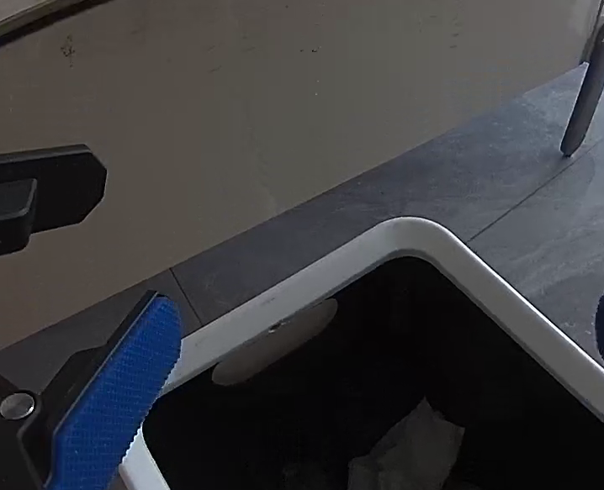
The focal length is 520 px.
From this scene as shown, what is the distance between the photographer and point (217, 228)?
413 millimetres

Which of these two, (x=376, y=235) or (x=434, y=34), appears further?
(x=434, y=34)

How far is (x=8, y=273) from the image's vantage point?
0.332 meters

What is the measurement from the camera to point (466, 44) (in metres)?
0.401

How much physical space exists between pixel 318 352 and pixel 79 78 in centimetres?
21.0

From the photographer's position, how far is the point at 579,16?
1.487ft

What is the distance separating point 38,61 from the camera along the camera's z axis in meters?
0.239

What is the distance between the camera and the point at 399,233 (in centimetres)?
26.9

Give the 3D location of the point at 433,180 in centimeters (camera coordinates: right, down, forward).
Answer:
(17.5, -8.5, 66.7)

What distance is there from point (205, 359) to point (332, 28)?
225 mm

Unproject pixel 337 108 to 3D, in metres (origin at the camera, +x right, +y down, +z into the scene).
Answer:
(0.026, -0.103, 0.382)

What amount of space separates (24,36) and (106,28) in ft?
0.153

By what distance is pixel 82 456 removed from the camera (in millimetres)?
76

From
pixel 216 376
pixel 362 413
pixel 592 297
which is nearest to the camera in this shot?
pixel 216 376

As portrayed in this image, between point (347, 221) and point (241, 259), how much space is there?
0.139 m

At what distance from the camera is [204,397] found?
263mm

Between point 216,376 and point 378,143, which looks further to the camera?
point 378,143

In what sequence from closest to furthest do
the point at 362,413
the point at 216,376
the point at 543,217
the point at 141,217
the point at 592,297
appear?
the point at 216,376 → the point at 141,217 → the point at 362,413 → the point at 592,297 → the point at 543,217

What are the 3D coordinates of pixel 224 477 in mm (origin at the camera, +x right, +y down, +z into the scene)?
(-57, 159, 323)

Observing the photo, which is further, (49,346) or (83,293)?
(49,346)

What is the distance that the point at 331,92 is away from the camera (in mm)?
368

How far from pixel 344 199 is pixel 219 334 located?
1.432 feet

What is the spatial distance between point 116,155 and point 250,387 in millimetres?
163
